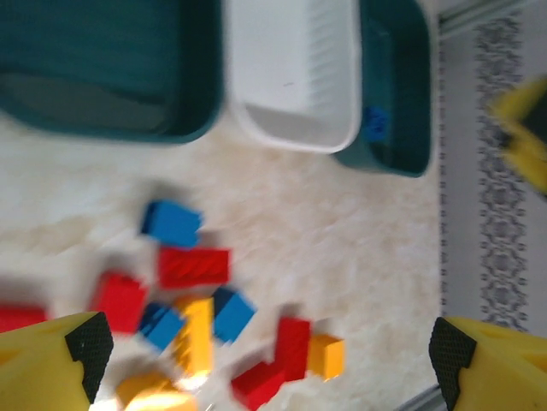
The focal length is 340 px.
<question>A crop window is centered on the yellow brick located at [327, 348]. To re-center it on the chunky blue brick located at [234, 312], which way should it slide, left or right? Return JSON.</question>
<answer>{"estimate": "left"}</answer>
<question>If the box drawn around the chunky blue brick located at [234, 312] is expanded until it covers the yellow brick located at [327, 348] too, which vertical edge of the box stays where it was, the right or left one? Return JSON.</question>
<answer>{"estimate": "left"}</answer>
